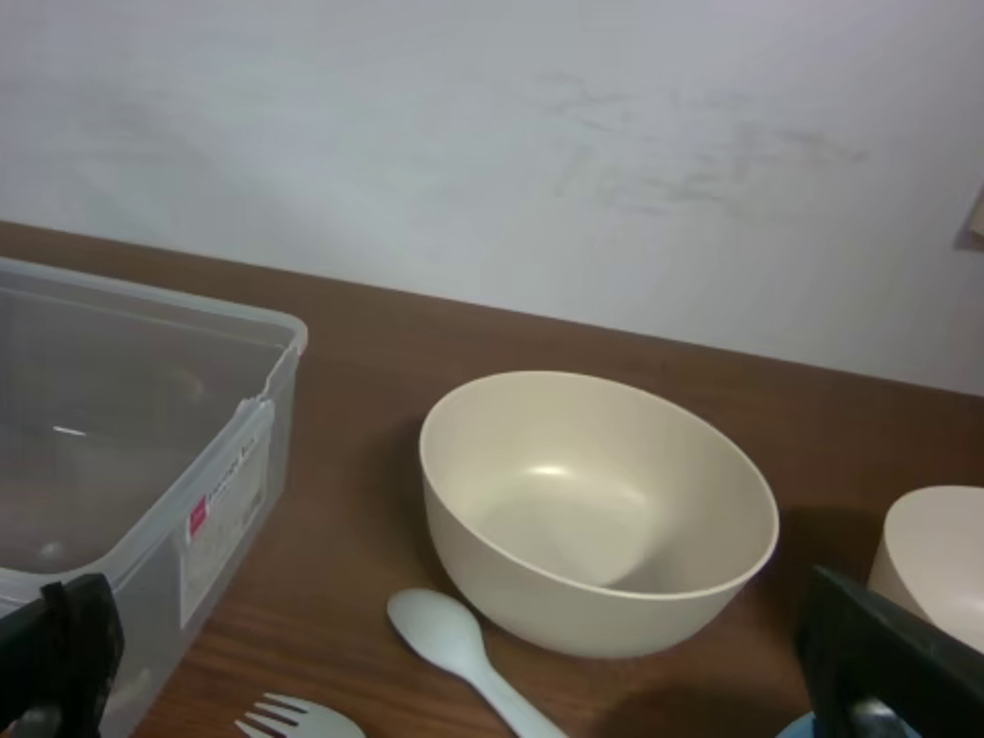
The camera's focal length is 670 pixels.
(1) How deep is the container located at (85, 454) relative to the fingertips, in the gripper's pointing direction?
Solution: Still 24.5 centimetres.
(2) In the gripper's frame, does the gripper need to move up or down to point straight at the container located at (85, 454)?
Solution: To aim directly at the container located at (85, 454), the end effector must shift, in its own frame, down.
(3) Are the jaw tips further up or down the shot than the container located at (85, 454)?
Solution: The jaw tips are further down in the shot.
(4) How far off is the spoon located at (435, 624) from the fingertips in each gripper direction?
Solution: Looks like 0.3 centimetres to the left, 15.4 centimetres down and 14.7 centimetres forward.
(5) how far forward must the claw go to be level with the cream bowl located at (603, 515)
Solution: 23.8 centimetres along the approach axis.
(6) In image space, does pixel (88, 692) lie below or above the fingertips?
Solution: In the photo, pixel (88, 692) is below the fingertips.
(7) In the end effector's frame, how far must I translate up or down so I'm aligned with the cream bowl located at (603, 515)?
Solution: The up/down move of the end effector in its own frame that lines it up with the cream bowl located at (603, 515) is 16.3 centimetres down.
